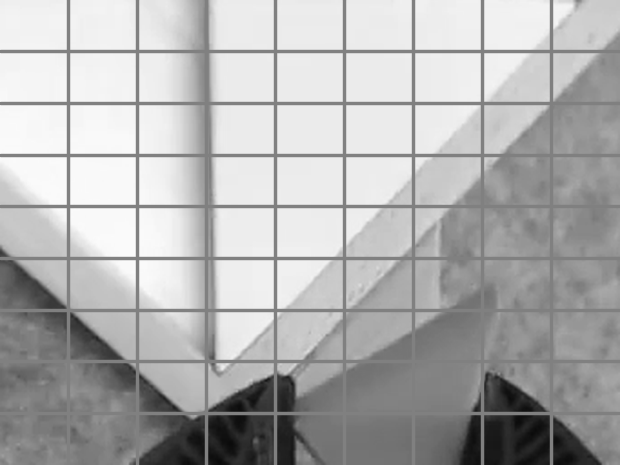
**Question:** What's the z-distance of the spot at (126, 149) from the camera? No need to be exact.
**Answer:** 16 cm

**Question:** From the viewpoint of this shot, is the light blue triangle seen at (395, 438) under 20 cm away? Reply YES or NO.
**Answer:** YES

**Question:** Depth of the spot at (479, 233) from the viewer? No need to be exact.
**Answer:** 17 cm

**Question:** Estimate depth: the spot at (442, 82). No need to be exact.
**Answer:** 15 cm

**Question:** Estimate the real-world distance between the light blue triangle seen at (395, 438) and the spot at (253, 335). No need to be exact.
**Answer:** 5 cm

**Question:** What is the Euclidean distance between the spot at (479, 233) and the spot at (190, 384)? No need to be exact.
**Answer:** 6 cm

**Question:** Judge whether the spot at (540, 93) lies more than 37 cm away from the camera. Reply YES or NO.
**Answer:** NO

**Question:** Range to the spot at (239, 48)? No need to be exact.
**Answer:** 15 cm

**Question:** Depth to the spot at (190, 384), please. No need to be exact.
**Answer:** 16 cm

